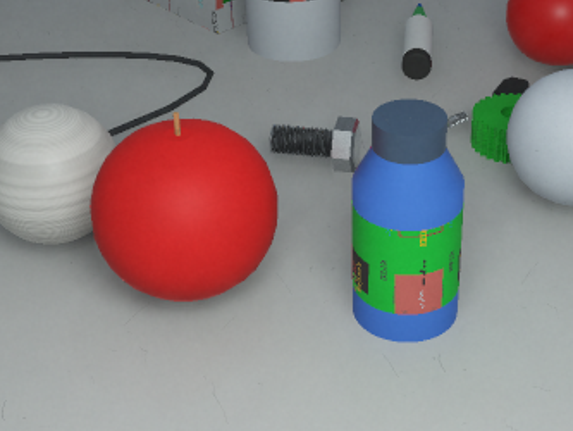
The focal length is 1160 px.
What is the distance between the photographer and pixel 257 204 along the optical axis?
1.614 ft

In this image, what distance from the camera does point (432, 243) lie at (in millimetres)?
469

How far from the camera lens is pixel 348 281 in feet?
1.75

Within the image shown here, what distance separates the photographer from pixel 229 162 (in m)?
0.49

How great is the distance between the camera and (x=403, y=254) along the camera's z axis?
471mm

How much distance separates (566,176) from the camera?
542 mm

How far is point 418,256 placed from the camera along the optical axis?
0.47 metres

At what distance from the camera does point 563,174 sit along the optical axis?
21.34 inches

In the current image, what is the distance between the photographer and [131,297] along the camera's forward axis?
0.53 meters
